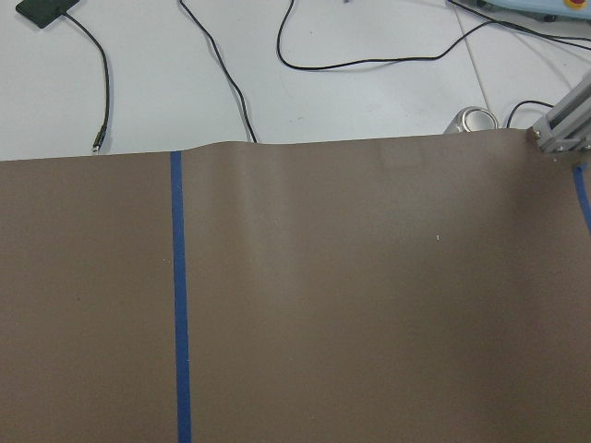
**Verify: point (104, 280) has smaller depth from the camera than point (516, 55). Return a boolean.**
true

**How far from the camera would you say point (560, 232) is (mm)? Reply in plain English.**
The camera is separated from point (560, 232) by 417 millimetres.

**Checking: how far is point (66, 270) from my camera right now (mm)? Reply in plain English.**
The distance between the lens and point (66, 270) is 364 millimetres.

